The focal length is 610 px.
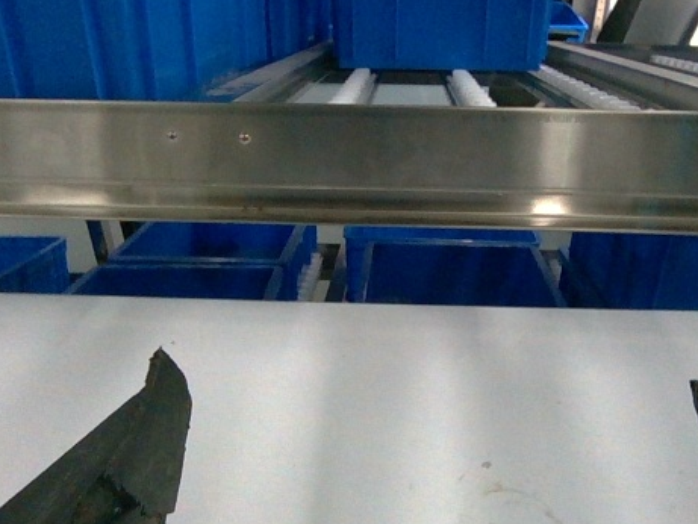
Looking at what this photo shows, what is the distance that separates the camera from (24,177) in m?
0.51

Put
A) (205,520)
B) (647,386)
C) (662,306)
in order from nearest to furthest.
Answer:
1. (205,520)
2. (647,386)
3. (662,306)

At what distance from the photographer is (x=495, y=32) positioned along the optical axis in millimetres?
910

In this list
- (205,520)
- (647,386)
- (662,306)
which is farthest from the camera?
(662,306)

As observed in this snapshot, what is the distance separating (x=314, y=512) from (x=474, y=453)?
114mm

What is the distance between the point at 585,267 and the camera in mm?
1037

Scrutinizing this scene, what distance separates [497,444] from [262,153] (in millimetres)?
282

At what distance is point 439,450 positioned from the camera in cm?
41.6

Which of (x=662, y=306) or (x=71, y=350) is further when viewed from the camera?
(x=662, y=306)

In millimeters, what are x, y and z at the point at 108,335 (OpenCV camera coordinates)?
(-204, 62, 536)

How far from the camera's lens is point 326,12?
1.12 metres

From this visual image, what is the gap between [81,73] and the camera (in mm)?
486

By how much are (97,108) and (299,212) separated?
0.567 ft

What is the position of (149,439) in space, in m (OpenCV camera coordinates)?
(-0.029, 0.026, 0.092)

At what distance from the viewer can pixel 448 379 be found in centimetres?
47.7

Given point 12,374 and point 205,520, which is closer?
point 205,520

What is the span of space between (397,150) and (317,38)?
677 mm

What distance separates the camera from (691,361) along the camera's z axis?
1.601ft

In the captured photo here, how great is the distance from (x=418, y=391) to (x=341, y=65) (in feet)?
2.08

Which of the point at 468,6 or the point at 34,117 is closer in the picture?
the point at 34,117

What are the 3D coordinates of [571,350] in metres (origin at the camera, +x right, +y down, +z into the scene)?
(0.187, 0.075, 0.503)

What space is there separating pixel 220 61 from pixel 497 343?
43.3 cm

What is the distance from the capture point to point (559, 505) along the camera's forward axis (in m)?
0.37
